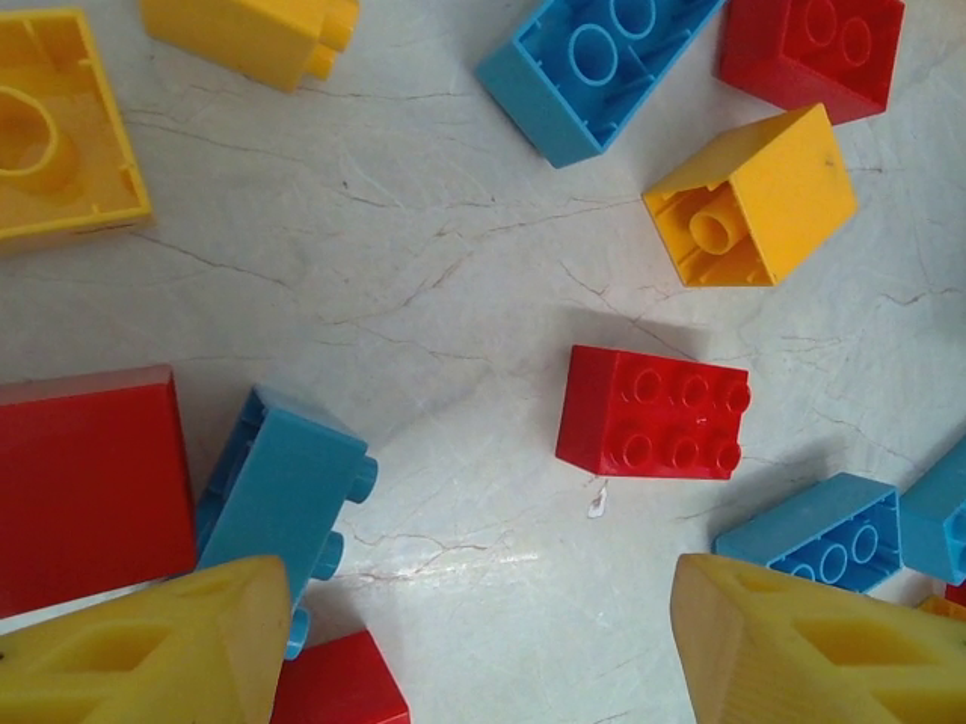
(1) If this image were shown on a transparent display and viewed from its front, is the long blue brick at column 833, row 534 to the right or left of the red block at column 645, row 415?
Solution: Right.
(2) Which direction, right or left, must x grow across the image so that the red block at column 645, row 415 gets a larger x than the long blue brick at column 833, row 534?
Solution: Left.
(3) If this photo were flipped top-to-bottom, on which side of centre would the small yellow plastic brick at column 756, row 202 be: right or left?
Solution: Right.
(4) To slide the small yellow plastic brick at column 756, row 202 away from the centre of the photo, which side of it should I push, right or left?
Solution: Left.
